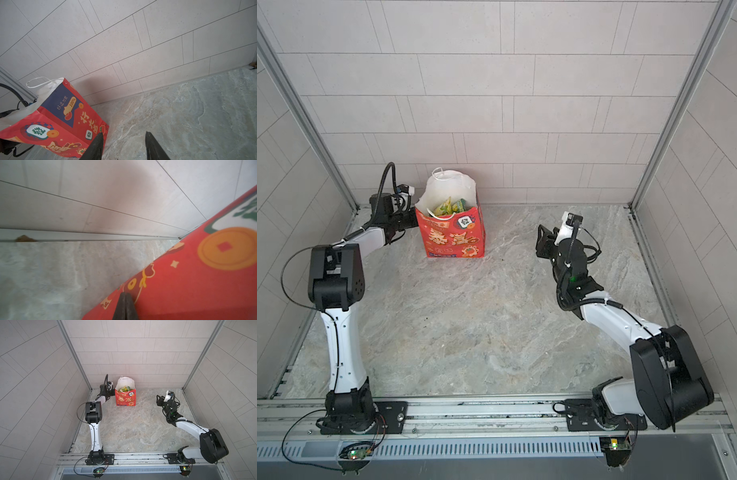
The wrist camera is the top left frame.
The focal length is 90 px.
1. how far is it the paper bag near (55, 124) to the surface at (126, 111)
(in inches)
I'd say 11.3 in.
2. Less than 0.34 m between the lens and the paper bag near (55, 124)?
Yes.
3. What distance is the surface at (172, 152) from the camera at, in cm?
I'd estimate 25.6 cm.
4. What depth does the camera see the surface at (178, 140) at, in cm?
Estimated at 26.9 cm.
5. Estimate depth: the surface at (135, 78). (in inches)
18.6 in.
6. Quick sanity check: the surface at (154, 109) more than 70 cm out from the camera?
No.
